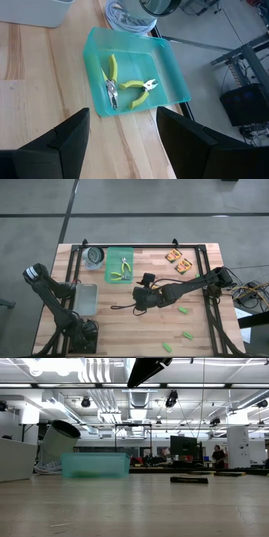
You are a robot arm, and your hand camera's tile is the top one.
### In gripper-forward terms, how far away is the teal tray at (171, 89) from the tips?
34.1 centimeters

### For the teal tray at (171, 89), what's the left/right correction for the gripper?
Right 16.2 centimeters

